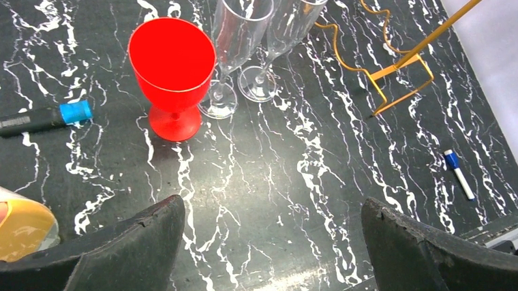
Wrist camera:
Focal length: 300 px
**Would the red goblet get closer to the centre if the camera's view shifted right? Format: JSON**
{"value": "no"}

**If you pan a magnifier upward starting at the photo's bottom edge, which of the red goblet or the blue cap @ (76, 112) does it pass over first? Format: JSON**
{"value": "the blue cap"}

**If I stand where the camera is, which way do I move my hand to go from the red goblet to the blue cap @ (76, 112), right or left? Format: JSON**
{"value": "left"}

